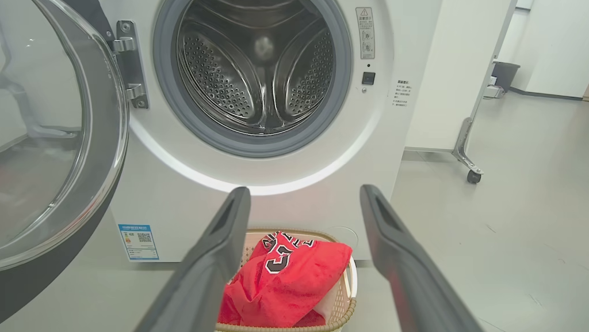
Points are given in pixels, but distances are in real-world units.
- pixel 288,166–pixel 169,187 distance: 23.9 cm
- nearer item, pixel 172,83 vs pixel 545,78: pixel 172,83
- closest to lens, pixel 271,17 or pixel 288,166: pixel 271,17
